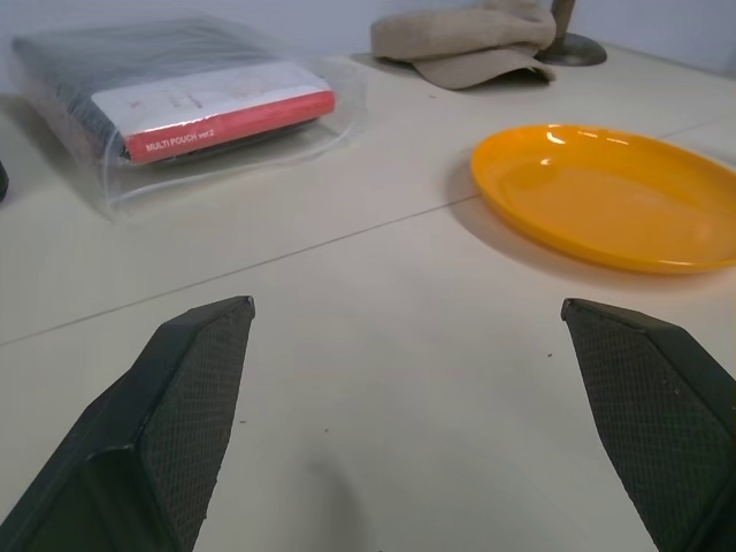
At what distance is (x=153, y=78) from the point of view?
0.329m

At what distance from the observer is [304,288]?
0.246 meters

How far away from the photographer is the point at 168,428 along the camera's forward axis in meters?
0.062

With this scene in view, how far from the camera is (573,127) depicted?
1.269ft

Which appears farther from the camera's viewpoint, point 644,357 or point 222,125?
point 222,125

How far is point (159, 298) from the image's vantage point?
9.33 inches

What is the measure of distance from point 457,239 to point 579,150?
176 millimetres

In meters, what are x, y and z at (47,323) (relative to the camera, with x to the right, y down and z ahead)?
(-0.157, 0.023, 0.220)

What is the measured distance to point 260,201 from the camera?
318 millimetres

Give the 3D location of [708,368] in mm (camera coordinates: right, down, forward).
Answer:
(50, 14, 66)

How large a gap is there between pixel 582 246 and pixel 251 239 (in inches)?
7.70

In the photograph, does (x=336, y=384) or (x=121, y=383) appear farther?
(x=336, y=384)

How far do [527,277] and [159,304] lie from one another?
200 millimetres

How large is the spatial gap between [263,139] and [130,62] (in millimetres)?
114

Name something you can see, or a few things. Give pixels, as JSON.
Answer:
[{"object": "plate", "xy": [610, 196]}]

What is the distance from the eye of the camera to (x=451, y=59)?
540 mm

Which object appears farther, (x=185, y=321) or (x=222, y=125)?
(x=222, y=125)

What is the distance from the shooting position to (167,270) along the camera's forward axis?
25.6cm
